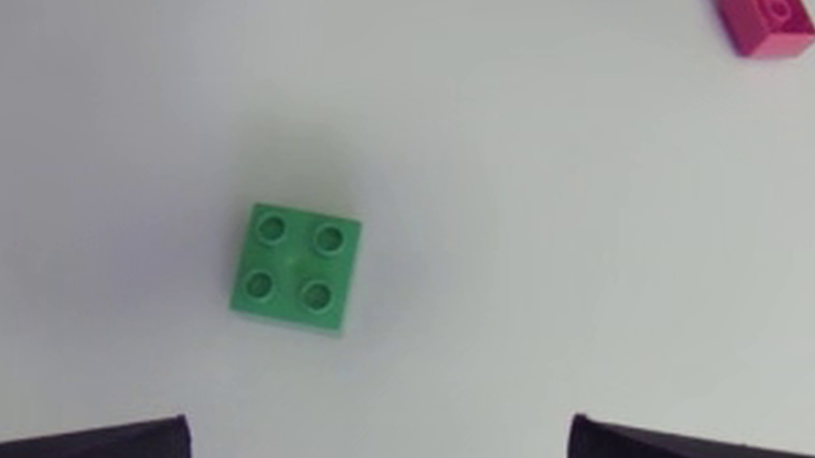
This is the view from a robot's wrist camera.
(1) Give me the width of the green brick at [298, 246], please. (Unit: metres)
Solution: roughly 0.031 m
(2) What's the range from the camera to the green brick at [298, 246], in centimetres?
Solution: roughly 17.0 cm
